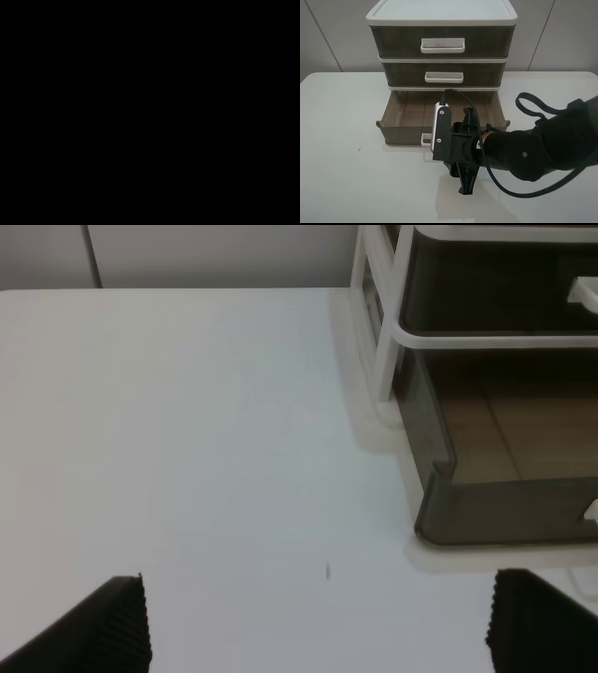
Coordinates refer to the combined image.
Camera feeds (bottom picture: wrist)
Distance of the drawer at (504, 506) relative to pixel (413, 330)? 15.1cm
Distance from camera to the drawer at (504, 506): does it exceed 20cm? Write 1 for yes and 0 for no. 1
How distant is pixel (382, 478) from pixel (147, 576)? 21.8cm
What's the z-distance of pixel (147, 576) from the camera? 37.0cm
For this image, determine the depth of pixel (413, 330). 37.3cm
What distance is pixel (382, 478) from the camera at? 43.1cm
